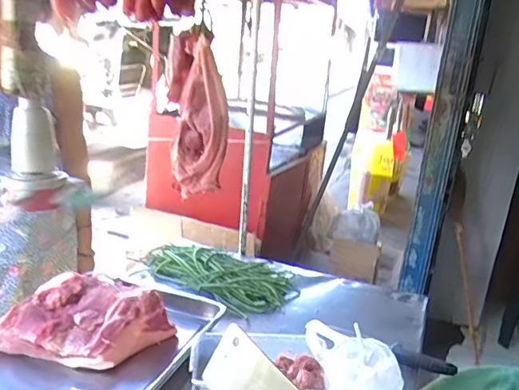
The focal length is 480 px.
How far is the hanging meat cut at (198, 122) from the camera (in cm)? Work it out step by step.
Opposite edges: (193, 26), (201, 193)
Actual size ≈ 34.9 cm
Size in the image = √((201 - 193)² + (193 - 26)²) = 167 px
Depth = focal length × actual size / size in the image = 480 × 34.9 / 167 = 100.3 cm
